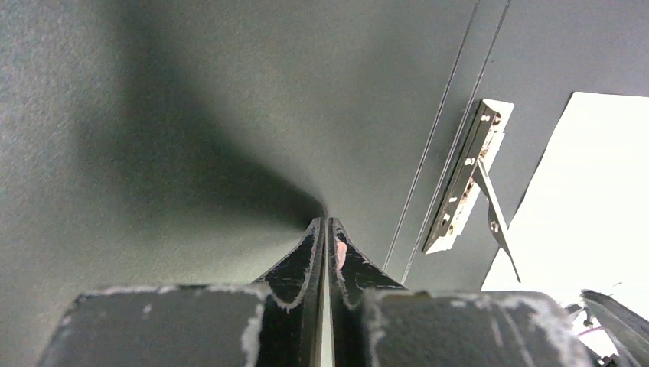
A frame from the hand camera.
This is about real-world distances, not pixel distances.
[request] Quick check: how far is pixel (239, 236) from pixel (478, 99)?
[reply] ~5.3in
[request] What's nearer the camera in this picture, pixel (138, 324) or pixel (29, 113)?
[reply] Pixel (138, 324) is closer to the camera.
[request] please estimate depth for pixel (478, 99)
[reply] Looks like 6.7in.
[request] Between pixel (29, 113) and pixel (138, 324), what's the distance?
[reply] Straight line: 3.2in.
